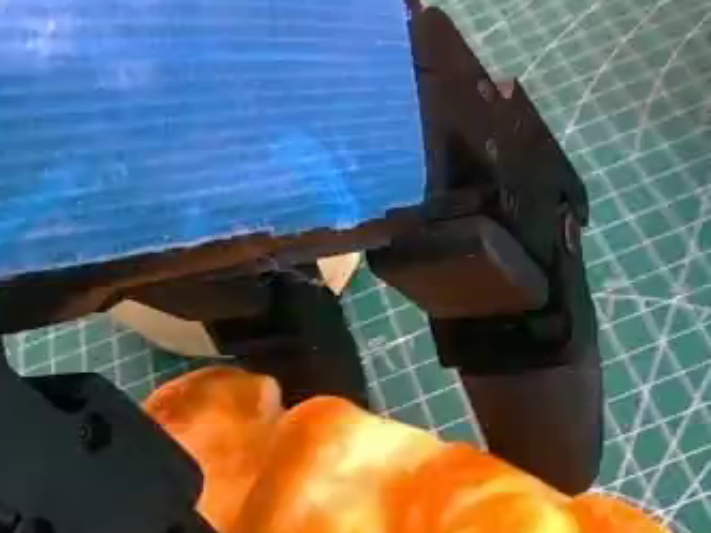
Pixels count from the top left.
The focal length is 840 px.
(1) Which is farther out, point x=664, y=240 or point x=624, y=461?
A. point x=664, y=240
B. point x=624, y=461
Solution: A.
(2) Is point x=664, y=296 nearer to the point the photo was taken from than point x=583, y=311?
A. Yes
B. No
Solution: B.
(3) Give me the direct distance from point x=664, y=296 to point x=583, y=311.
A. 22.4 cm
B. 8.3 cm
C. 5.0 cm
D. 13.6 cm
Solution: B.
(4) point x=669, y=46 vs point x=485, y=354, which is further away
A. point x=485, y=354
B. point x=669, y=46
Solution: B.
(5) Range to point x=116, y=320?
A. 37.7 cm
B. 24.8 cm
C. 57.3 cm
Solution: B.
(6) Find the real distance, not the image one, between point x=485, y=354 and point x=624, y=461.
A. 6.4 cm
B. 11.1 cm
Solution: A.
